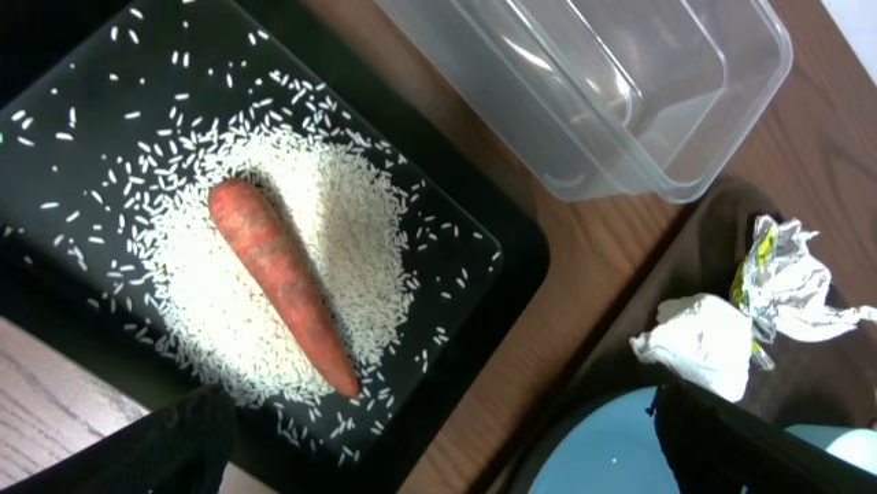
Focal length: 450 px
Give the lateral move that would center the gripper on the black tray @ (x=44, y=286). Roughly is fine. left: 7 inches
In this picture, the brown tray @ (x=817, y=390) is left of the gripper or right? right
What's the range from the camera to the brown tray @ (x=817, y=390)? Roughly is fine. approx. 15 inches
